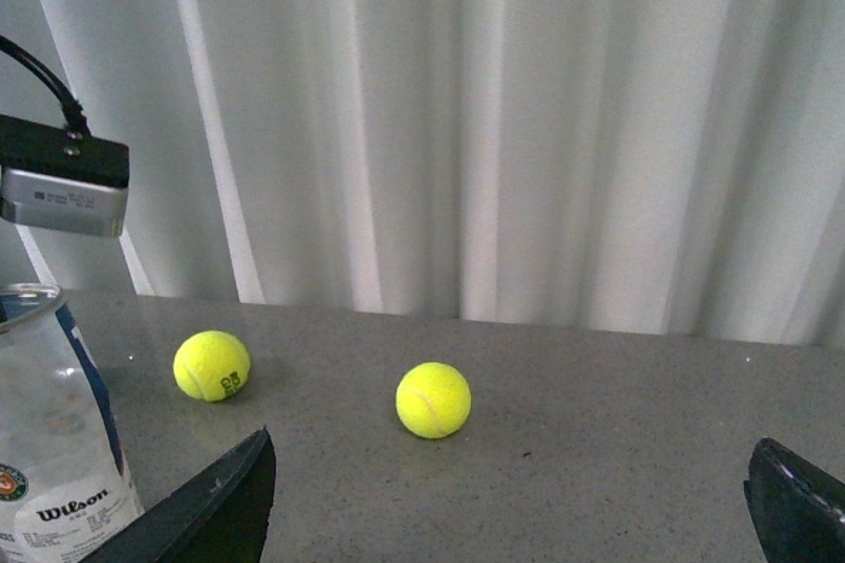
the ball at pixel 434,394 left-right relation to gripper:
Left
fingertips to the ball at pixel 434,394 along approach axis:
12.8in
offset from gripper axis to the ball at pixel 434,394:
Left by 1.1in and down by 9.2in
